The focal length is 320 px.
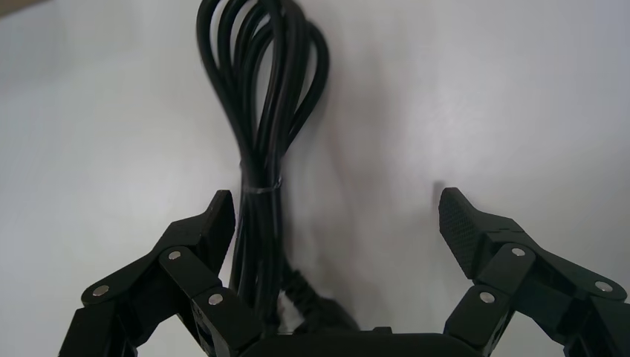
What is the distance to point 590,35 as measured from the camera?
215 millimetres

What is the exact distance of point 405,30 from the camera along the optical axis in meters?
0.22

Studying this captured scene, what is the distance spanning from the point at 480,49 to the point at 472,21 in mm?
19

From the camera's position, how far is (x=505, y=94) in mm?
225

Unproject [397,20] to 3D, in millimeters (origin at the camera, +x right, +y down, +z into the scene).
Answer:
(56, -112, 222)

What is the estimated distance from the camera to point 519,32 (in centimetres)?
21.8

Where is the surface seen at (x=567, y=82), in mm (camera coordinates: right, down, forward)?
(173, -68, 220)

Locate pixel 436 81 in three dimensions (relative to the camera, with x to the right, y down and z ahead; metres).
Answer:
(0.085, -0.071, 0.227)

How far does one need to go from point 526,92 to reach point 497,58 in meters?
0.03

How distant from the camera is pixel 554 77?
22.1 cm

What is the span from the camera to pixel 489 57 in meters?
0.22

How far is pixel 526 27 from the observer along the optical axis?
0.22m

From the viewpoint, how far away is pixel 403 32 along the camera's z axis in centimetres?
22.3

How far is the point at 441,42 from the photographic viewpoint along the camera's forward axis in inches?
8.76
